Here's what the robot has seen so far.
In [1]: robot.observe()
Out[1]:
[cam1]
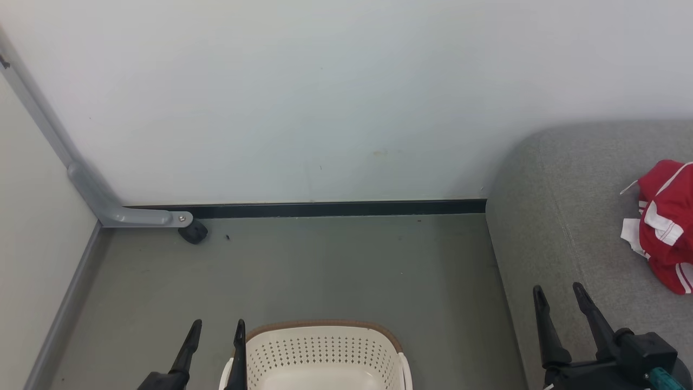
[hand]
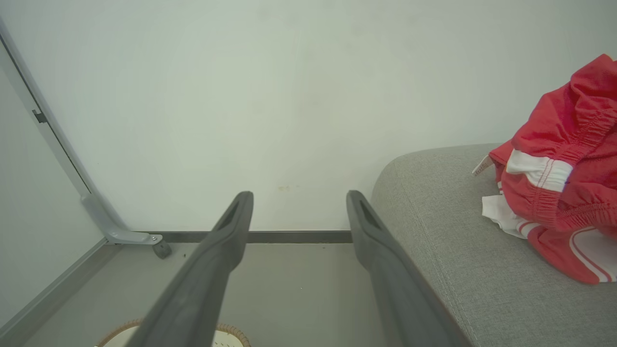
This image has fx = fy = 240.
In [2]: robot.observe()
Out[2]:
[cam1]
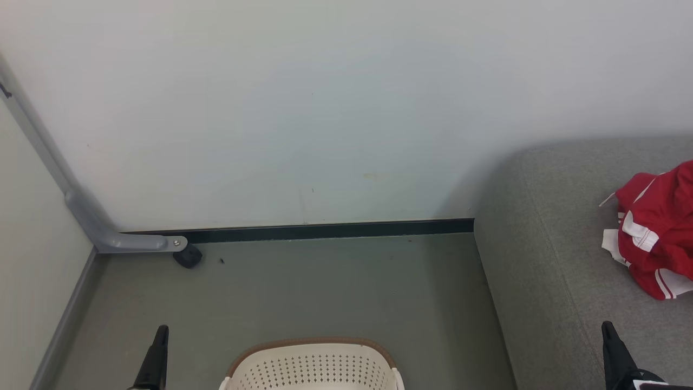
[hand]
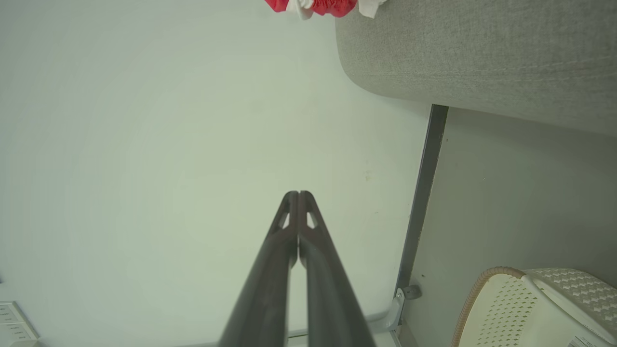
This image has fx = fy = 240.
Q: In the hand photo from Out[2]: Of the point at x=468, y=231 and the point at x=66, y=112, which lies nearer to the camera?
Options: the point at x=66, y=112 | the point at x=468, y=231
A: the point at x=66, y=112
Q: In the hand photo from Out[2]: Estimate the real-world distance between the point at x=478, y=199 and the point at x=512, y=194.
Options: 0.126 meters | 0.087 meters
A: 0.087 meters
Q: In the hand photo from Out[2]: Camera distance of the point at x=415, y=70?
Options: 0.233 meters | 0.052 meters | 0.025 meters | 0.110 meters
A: 0.233 meters
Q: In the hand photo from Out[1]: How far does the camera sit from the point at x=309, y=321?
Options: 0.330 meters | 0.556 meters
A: 0.556 meters
